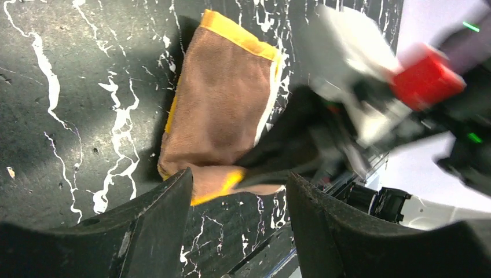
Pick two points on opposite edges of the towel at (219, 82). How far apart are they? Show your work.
True size ≈ 15.7 cm
Edges: (218, 196), (221, 15)
Size in the image = √((221 − 218)² + (196 − 15)²) = 181 px
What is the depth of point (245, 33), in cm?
24.0
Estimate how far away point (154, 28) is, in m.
0.207
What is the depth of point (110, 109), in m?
0.197
